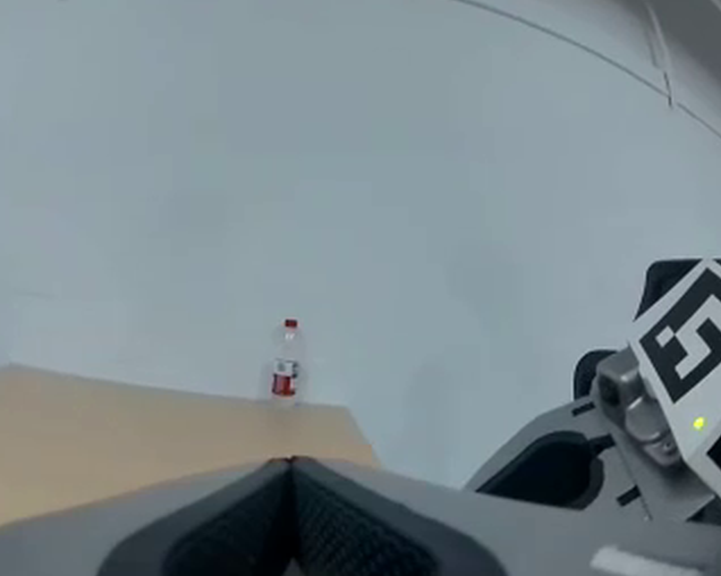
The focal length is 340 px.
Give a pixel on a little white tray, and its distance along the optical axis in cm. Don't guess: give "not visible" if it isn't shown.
not visible
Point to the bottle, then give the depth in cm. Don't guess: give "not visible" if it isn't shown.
(x=284, y=359), 82.5 cm
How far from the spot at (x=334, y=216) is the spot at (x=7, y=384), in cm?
96.1 cm
